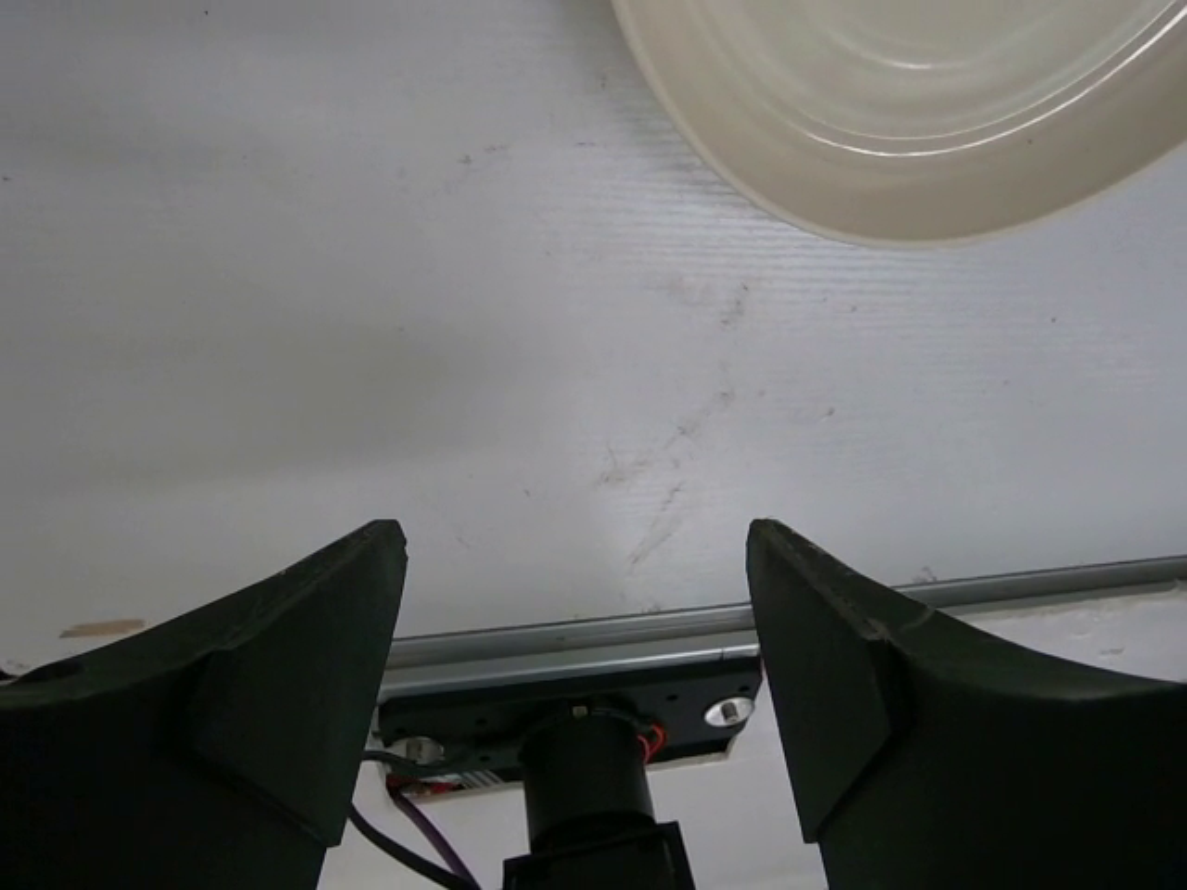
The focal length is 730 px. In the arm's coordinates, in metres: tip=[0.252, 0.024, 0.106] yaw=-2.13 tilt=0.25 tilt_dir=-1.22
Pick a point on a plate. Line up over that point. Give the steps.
Plate: at (876, 121)
Going straight down, the gripper lands at: (530, 310)
Error right in the picture ≈ 0.098 m
Error up in the picture ≈ 0.052 m
Picture right, in the arm's axes = (cos(yaw), sin(yaw)) = (cos(-2.13), sin(-2.13)) = (-0.531, -0.848)
Picture up, in the arm's axes = (-sin(yaw), cos(yaw)) = (0.848, -0.531)
Move = error right × picture right + error up × picture up = 0.098 × (-0.531, -0.848) + 0.052 × (0.848, -0.531) = (-0.008, -0.111) m
Target = tip + move = (0.252, 0.024) + (-0.008, -0.111) = (0.244, -0.087) m
Distance to move = √((-0.008)² + (-0.111)²) = 0.111 m
Already lined up (within 0.02 m)? 0.111 ≥ 0.02, so no
